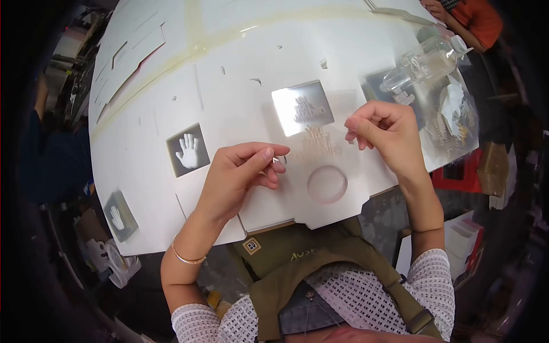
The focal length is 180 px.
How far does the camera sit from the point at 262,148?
20.7cm

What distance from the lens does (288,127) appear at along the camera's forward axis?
27.8 cm

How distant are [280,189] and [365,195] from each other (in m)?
0.15

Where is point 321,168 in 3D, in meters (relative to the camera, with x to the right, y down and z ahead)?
(0.058, -0.021, 0.294)

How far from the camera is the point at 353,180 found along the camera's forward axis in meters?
0.29

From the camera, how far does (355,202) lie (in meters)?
0.30

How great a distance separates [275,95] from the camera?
27.0 cm

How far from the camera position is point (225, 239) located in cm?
31.2

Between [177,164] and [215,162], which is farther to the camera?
[177,164]

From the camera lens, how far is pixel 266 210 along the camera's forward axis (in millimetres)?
308

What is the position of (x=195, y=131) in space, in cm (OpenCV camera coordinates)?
(-16.4, -8.7, 27.7)

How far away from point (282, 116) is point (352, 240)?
0.909ft

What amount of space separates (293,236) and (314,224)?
105mm

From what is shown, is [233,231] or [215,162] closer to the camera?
[215,162]

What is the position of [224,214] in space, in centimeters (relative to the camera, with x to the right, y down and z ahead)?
(-7.8, 4.2, 20.9)

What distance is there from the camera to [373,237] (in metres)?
1.16

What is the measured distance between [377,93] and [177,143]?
0.38m

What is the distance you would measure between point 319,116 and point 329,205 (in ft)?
0.51

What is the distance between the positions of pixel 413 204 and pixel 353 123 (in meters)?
0.18

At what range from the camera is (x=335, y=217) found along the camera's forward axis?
307 mm
